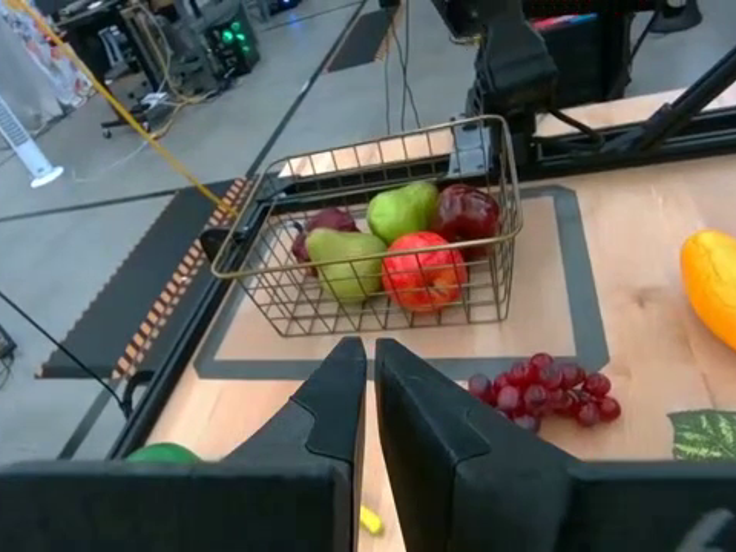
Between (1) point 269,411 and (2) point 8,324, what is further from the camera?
(2) point 8,324

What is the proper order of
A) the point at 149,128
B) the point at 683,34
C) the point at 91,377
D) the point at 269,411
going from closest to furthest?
the point at 269,411 → the point at 91,377 → the point at 683,34 → the point at 149,128

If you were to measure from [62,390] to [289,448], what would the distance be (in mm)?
2259

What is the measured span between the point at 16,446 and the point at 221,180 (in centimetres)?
182.6

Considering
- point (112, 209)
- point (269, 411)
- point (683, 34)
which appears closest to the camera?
point (269, 411)

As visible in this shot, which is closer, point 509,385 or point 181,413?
point 509,385

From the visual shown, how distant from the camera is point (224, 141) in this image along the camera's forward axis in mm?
3487

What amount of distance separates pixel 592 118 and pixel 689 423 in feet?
1.676

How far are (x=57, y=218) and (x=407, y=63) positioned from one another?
106.52 inches

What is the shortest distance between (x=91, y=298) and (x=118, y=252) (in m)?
0.386

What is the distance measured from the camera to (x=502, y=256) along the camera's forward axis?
0.523 m

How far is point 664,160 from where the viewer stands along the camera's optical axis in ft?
1.968

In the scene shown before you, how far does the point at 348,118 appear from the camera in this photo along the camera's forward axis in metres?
3.141

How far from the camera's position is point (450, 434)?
67 millimetres

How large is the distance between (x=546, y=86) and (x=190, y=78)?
15.440ft

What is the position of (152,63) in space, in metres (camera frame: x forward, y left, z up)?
(4.416, 1.993, 1.962)

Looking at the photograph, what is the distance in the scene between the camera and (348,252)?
51.3 centimetres

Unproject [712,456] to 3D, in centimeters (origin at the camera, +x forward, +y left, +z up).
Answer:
(30.2, -19.8, -10.4)

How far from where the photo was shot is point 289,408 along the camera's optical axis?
0.240 feet

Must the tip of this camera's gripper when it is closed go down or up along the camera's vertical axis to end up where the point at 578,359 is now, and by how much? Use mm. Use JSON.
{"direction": "down", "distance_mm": 50}

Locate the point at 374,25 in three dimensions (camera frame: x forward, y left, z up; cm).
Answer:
(443.5, -5.0, 222.8)

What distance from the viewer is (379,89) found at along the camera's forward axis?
3.364 metres

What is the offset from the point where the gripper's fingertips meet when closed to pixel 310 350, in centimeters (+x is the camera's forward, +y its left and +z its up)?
(41.1, 6.2, -5.8)

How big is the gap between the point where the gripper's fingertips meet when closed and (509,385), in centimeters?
30.0

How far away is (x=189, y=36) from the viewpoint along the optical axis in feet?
14.330

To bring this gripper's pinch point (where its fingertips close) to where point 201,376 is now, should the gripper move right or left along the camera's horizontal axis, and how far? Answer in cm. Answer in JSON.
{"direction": "left", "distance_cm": 18.4}

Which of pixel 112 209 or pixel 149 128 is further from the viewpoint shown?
pixel 149 128
